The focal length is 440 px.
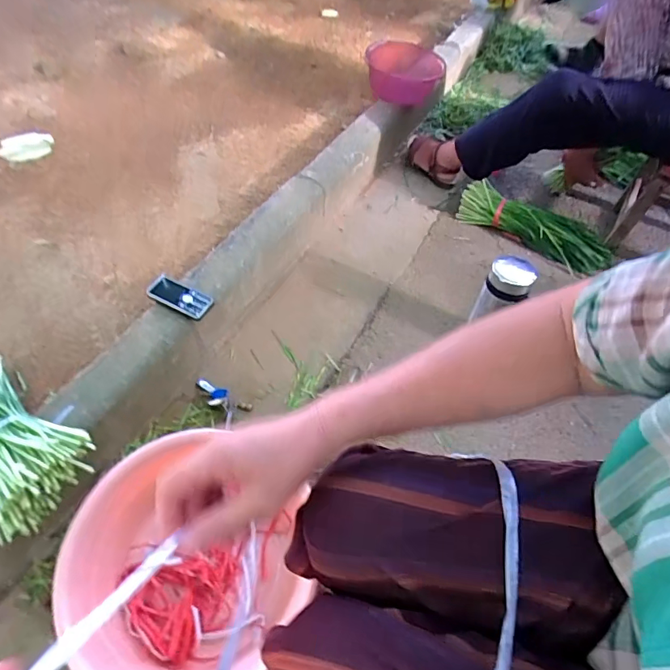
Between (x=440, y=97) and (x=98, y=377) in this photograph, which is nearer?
(x=98, y=377)

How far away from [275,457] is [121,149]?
1395mm

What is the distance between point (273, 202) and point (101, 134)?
2.476 ft

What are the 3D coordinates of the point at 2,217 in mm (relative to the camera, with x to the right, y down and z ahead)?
(-851, -300, 1137)

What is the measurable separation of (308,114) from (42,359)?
110.3 centimetres

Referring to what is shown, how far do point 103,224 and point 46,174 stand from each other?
1.058 feet

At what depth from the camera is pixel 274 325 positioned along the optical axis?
1040 mm

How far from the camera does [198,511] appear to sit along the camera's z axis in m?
0.33

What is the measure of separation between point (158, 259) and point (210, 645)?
2.581 feet

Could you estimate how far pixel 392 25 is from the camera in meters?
2.10

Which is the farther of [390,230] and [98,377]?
[390,230]

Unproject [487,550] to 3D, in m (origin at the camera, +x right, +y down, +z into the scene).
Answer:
(0.113, 0.160, 0.329)

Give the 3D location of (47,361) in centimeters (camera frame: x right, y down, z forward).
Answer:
(-56.3, 5.3, 86.9)

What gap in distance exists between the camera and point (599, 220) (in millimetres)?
1369

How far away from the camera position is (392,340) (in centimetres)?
101.9

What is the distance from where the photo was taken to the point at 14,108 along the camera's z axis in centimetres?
150.8

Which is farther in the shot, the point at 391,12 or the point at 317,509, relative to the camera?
the point at 391,12

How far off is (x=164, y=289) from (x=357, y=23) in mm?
1797

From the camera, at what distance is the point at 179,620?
656mm

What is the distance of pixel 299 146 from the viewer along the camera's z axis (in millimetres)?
1370

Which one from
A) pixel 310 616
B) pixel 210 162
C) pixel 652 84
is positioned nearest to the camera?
pixel 310 616

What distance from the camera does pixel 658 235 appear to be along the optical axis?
1.29 metres

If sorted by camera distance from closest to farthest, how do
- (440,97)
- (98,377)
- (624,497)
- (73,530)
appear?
(624,497) → (73,530) → (98,377) → (440,97)
